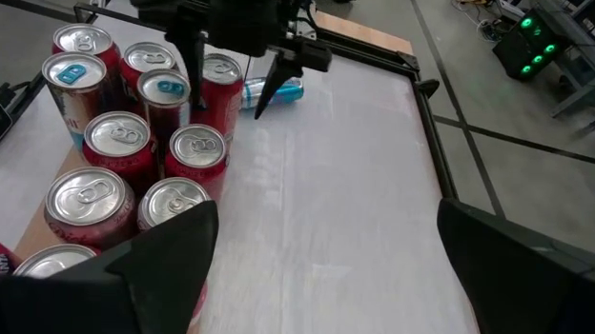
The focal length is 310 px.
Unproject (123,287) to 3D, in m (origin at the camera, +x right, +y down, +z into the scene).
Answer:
(-0.032, 0.022, 0.057)

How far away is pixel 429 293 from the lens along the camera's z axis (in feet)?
1.59

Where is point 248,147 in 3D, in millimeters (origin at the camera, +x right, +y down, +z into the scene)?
(-84, -33, 534)

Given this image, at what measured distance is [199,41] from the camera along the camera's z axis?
0.30 metres

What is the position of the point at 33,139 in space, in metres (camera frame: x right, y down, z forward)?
(-0.366, -0.038, 0.427)

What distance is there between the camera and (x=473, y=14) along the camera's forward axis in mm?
4051

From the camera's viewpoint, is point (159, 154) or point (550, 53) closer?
point (159, 154)

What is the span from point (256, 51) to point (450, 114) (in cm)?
258.6

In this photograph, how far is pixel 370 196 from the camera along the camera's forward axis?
55.9cm

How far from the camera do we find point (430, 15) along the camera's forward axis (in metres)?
3.58

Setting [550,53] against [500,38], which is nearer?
[550,53]

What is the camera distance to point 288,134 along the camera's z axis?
1.905ft

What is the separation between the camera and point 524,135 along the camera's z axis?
2.67m

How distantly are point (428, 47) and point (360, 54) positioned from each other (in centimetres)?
271.1

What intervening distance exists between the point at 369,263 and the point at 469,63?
3.37m

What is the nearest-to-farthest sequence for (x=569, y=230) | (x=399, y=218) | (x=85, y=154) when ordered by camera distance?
(x=85, y=154)
(x=399, y=218)
(x=569, y=230)

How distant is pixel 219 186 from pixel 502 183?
7.914 feet

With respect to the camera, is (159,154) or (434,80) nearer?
(159,154)

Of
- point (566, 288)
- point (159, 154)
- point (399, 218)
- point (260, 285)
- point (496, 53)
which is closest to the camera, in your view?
point (566, 288)

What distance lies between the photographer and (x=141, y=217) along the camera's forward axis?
0.25m

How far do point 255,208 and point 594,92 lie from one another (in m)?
3.89

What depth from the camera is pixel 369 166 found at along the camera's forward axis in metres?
0.60

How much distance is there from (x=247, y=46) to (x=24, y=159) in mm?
366
